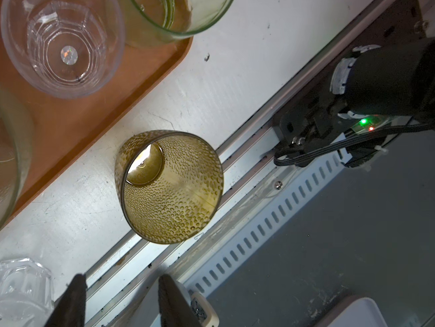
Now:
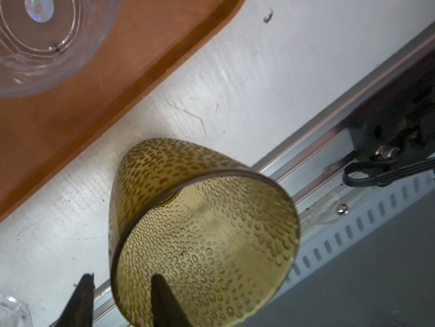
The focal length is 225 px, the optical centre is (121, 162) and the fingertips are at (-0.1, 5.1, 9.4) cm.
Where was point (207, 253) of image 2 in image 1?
[179, 204]
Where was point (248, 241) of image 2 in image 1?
[201, 188]
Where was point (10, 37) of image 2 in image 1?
[51, 73]
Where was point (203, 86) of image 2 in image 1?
[170, 101]
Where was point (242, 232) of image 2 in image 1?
[197, 185]
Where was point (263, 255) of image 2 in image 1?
[209, 192]
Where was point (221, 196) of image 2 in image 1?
[186, 168]
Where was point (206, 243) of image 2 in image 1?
[178, 200]
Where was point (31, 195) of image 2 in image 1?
[56, 177]
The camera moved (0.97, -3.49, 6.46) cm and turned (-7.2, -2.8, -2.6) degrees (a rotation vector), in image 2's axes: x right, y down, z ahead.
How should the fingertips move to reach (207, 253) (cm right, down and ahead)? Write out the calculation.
In image 1: (179, 204)
Lens distortion: small
Corrected for the turn = (179, 204) rotated by (7.2, 2.8, 2.6) degrees = (189, 178)
Parallax in y = 178 - 253 = -75 px
Pixels from centre = 178 - 162 = 16 px
Depth = (focal length × move down - pixels from centre × move ahead) / parallax = (225 × (-3.49) - 16 × 6.46) / (-75) = (-785.25 - 103.36) / (-75) = -888.61 / (-75) = 11.8 cm
Right of the camera ≈ 4.5 cm
Down from the camera ≈ 4.5 cm
Offset = (right, down, depth) - fingertips = (4.5, 4.5, 11.8) - (-0.1, 5.1, 9.4) = (4.6, -0.6, 2.4) cm
Would the fingertips close on that exact spot? no
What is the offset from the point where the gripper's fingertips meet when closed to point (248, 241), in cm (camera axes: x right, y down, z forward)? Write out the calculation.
In image 1: (201, 188)
Lens distortion: small
Corrected for the turn = (201, 188) rotated by (7.2, 2.8, 2.6) degrees = (212, 164)
Parallax in y = 164 - 241 = -77 px
Pixels from centre = 164 - 162 = 2 px
Depth = (focal length × move down - pixels from centre × move ahead) / parallax = (225 × (-3.49) - 2 × 6.46) / (-77) = (-785.25 - 12.92) / (-77) = -798.17 / (-77) = 10.4 cm
Right of the camera ≈ 5.9 cm
Down from the camera ≈ 3.5 cm
Offset = (right, down, depth) - fingertips = (5.9, 3.5, 10.4) - (-0.1, 5.1, 9.4) = (6.0, -1.6, 1.0) cm
Would the fingertips close on that exact spot? no
